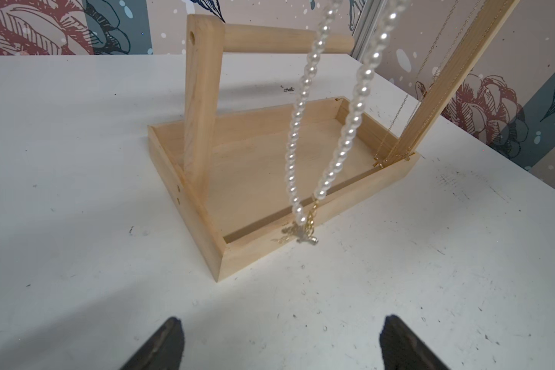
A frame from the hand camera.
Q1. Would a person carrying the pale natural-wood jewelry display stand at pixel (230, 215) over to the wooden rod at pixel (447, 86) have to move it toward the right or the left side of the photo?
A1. right

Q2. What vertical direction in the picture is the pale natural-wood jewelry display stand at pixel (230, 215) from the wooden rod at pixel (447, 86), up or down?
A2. down

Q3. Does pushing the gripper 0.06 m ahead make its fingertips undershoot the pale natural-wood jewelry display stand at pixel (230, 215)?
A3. Yes

